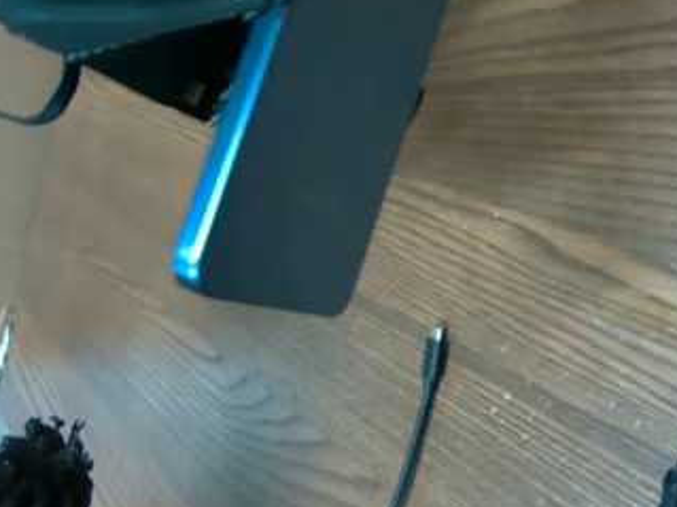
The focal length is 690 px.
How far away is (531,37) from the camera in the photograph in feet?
1.079

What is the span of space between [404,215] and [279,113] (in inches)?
9.02

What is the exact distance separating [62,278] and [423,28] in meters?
0.660

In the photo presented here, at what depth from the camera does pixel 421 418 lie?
0.358 meters

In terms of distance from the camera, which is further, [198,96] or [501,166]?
[501,166]

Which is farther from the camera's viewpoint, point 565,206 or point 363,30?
point 565,206

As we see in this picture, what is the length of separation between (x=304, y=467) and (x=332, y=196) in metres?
0.287

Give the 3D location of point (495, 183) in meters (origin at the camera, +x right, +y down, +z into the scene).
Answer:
(0.079, -0.035, 0.339)

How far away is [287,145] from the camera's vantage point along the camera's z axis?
168mm

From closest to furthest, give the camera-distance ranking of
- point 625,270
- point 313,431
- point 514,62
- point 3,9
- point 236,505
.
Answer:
point 3,9
point 625,270
point 514,62
point 313,431
point 236,505

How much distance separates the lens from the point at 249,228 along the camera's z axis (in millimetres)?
163

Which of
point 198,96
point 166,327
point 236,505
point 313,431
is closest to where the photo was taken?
point 198,96

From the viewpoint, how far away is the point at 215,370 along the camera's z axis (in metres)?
0.521

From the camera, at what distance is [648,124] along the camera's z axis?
0.280 meters

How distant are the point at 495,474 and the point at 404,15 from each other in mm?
225

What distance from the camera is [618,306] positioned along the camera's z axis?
0.935 feet

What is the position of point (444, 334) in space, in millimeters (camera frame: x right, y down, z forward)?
(55, 41, 354)

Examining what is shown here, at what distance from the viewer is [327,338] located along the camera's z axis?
1.399ft

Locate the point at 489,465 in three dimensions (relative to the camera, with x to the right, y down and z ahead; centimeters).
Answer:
(7.3, 10.1, 32.9)

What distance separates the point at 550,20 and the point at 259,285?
227mm

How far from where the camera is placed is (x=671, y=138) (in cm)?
27.2

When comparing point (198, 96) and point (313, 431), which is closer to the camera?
point (198, 96)

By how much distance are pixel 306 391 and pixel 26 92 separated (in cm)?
62.2
